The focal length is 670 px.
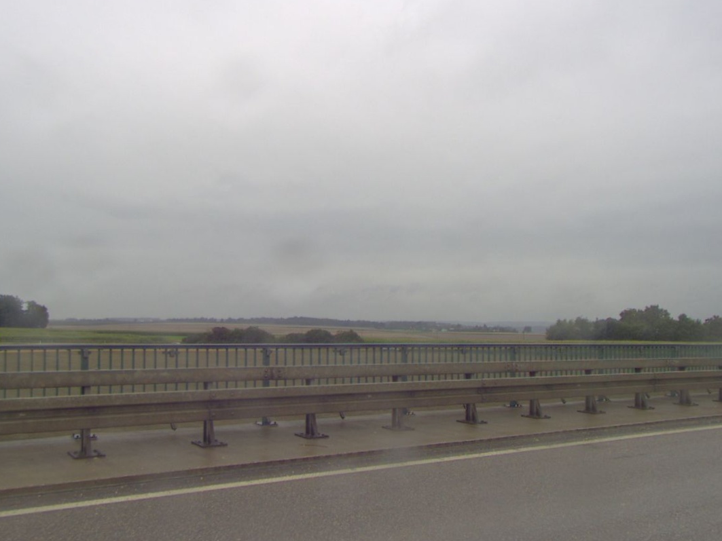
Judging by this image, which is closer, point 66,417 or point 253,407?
point 66,417

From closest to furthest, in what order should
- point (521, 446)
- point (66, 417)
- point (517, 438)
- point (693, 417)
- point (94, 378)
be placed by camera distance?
point (66, 417)
point (94, 378)
point (521, 446)
point (517, 438)
point (693, 417)

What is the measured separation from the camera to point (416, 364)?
29.3ft

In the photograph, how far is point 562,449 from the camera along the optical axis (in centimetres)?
766

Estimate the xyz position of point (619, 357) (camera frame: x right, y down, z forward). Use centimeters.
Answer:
(419, 139, 1155)

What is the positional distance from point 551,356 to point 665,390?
13.9 feet

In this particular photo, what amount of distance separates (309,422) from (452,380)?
211 cm

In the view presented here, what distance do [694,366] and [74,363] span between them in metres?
10.5

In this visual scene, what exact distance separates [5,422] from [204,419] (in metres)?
2.11

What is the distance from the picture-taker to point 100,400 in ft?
20.1

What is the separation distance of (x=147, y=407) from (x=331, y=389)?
89.1 inches

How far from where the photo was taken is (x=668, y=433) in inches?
351

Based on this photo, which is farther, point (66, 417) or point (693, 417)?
point (693, 417)

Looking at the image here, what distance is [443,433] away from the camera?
26.2ft

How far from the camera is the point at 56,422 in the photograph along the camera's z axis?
5.81m

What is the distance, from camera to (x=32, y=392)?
18.7ft

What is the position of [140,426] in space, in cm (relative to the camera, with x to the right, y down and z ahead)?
(-257, 175, 747)

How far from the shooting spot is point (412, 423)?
27.7 ft

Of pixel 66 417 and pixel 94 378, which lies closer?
pixel 66 417

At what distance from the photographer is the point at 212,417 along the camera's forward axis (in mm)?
7891

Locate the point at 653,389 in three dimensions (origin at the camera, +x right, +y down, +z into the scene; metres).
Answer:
(5.53, 2.21, 13.50)

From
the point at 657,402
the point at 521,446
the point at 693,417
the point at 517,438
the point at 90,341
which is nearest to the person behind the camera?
the point at 90,341

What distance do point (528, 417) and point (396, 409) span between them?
6.18ft
